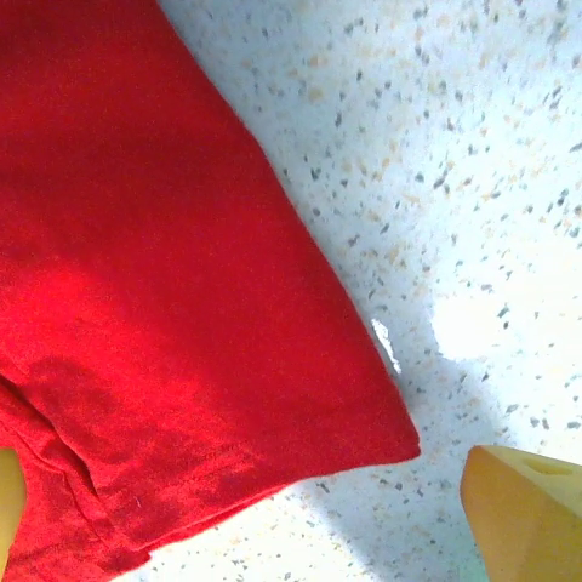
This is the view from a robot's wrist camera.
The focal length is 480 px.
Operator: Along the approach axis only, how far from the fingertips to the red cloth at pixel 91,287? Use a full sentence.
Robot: The along-axis distance from the fingertips to the red cloth at pixel 91,287 works out to 80 millimeters.
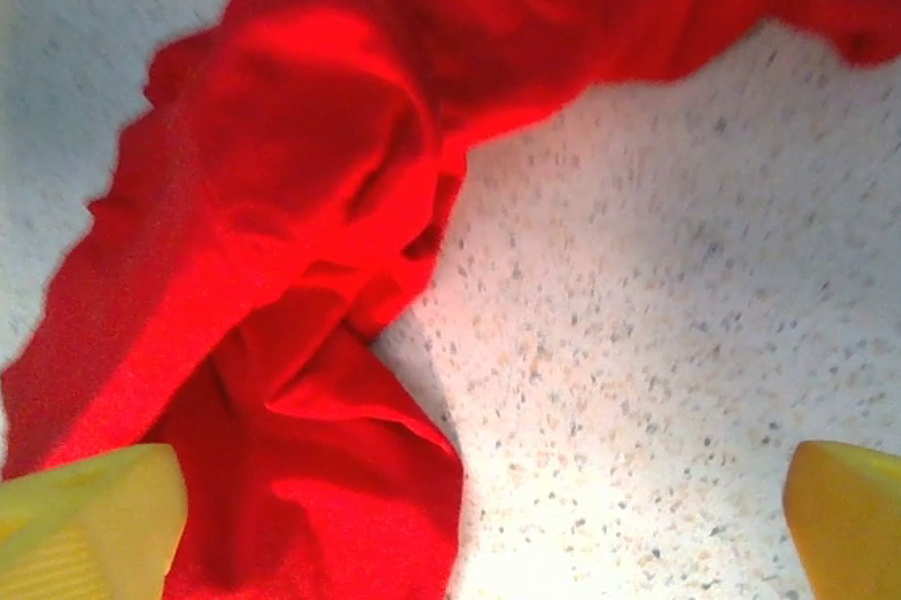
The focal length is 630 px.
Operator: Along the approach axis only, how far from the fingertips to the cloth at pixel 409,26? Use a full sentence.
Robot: The along-axis distance from the fingertips to the cloth at pixel 409,26 works out to 138 millimeters.
